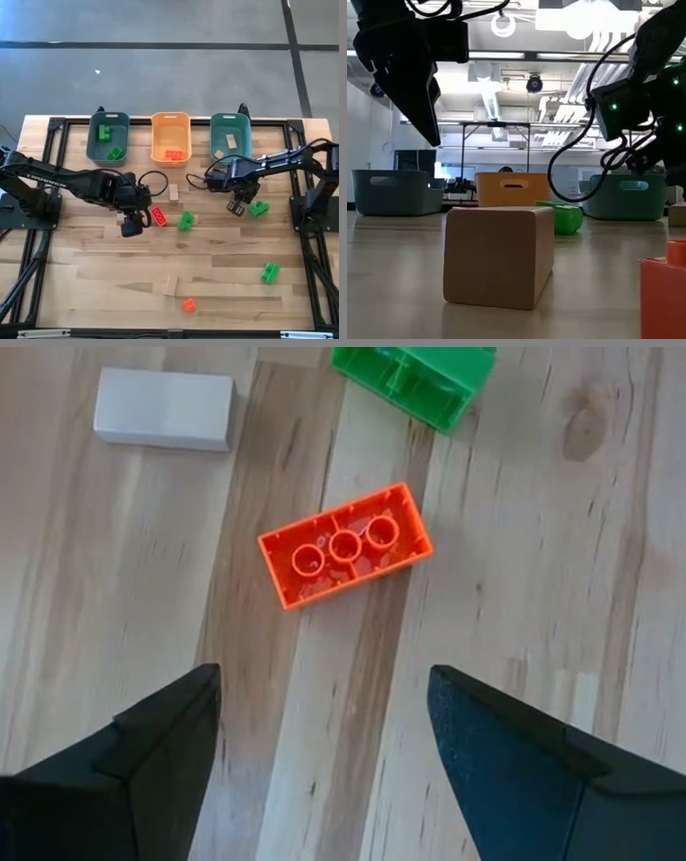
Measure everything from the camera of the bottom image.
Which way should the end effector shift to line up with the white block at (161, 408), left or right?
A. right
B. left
B

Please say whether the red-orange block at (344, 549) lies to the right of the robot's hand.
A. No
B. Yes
B

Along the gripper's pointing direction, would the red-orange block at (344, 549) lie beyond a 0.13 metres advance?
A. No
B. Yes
A

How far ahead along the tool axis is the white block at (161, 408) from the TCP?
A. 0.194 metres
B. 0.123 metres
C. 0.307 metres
B

